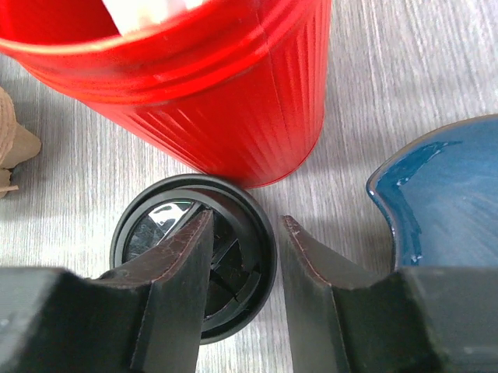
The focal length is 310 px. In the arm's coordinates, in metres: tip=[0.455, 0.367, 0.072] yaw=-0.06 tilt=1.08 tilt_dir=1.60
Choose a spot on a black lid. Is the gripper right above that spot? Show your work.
Black lid: pixel (244, 252)
Spot straight below the gripper: (244, 222)
Error right in the image ~ 0.000 m
Error up in the image ~ -0.014 m
Image right, in the arm's axes = (cos(yaw), sin(yaw)) = (cos(-0.06), sin(-0.06)) = (0.998, -0.060)
Image up, in the arm's axes = (-sin(yaw), cos(yaw)) = (0.060, 0.998)
Move = error right * image right + error up * image up = 0.000 * (0.998, -0.060) + (-0.014) * (0.060, 0.998) = (-0.001, -0.014) m
New position = tip + move = (0.455, 0.367) + (-0.001, -0.014) = (0.454, 0.353) m
Length of the move = sqrt((-0.001)**2 + (-0.014)**2) = 0.014 m
Lined up (within 0.02 m)? 0.014 < 0.02, so yes
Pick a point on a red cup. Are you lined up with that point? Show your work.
Red cup: pixel (219, 85)
Spot straight below the gripper: (244, 222)
Error right in the image ~ 0.007 m (as if seen from straight overhead; perspective puts the point's pixel left of the landing spot)
Error up in the image ~ 0.028 m
Image right, in the arm's axes = (cos(yaw), sin(yaw)) = (cos(-0.06), sin(-0.06)) = (0.998, -0.060)
Image up, in the arm's axes = (-sin(yaw), cos(yaw)) = (0.060, 0.998)
Move = error right * image right + error up * image up = 0.007 * (0.998, -0.060) + 0.028 * (0.060, 0.998) = (0.009, 0.028) m
New position = tip + move = (0.455, 0.367) + (0.009, 0.028) = (0.464, 0.395) m
Length of the move = sqrt(0.009**2 + 0.028**2) = 0.029 m
Lined up (within 0.02 m)? 0.029 >= 0.02, so no
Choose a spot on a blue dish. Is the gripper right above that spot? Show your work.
Blue dish: pixel (434, 192)
Spot straight below the gripper: (244, 222)
Error right in the image ~ 0.099 m
Error up in the image ~ 0.018 m
Image right, in the arm's axes = (cos(yaw), sin(yaw)) = (cos(-0.06), sin(-0.06)) = (0.998, -0.060)
Image up, in the arm's axes = (-sin(yaw), cos(yaw)) = (0.060, 0.998)
Move = error right * image right + error up * image up = 0.099 * (0.998, -0.060) + 0.018 * (0.060, 0.998) = (0.100, 0.012) m
New position = tip + move = (0.455, 0.367) + (0.100, 0.012) = (0.555, 0.379) m
Length of the move = sqrt(0.100**2 + 0.012**2) = 0.101 m
Lined up (within 0.02 m)? 0.101 >= 0.02, so no
